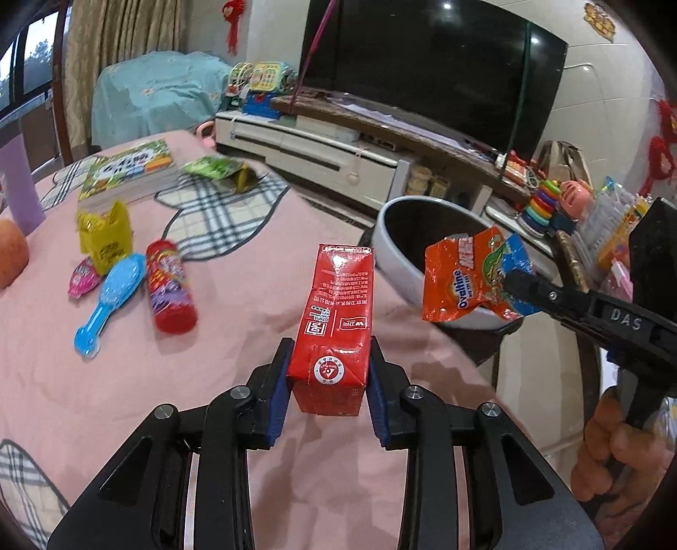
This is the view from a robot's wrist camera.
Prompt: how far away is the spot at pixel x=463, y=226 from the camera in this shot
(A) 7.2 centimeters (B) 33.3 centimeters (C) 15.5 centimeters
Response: (B)

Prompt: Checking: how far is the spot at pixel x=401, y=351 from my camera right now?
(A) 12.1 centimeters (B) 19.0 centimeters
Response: (B)

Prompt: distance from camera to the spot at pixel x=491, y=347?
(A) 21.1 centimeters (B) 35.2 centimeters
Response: (A)

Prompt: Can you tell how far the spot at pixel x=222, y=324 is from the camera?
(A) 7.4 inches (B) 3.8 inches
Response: (A)

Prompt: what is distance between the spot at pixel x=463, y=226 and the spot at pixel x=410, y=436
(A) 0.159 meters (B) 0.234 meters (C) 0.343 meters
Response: (C)

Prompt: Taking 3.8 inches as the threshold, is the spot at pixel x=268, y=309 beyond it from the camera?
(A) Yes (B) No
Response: (A)

